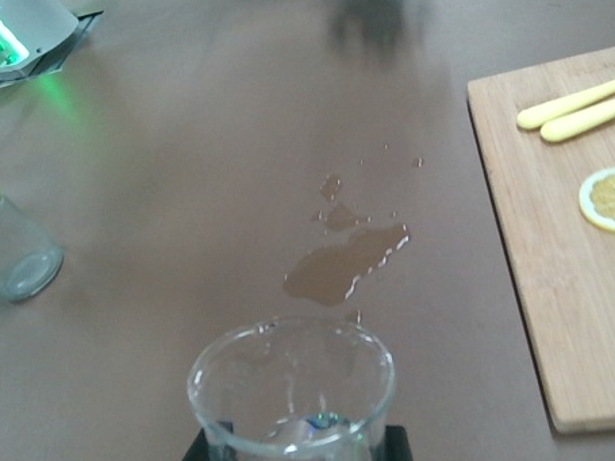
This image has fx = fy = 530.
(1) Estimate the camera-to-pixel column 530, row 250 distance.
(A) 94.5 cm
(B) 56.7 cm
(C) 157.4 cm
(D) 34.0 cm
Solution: D
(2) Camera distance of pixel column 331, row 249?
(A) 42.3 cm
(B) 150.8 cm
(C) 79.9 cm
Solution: A
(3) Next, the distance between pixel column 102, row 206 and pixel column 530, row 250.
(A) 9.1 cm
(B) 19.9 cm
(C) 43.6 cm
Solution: C
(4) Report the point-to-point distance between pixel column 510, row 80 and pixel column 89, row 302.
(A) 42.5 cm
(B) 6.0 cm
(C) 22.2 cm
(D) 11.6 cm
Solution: A
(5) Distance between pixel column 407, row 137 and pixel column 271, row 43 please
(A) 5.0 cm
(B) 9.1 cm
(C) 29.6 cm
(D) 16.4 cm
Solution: C
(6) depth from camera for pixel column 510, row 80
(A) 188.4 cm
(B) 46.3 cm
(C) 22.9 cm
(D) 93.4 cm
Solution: B
